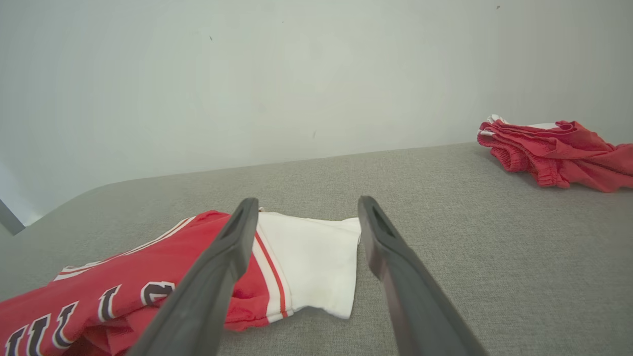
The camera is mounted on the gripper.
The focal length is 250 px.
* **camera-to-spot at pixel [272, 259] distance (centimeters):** 22.1
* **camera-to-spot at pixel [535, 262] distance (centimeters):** 19.1
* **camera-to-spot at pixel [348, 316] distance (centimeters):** 17.6
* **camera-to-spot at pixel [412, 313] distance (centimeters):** 6.0
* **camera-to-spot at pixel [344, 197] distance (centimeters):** 31.5
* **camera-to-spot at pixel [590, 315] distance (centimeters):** 14.9
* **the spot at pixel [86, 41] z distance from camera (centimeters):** 60.1
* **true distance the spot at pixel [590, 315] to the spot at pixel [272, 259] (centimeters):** 23.8
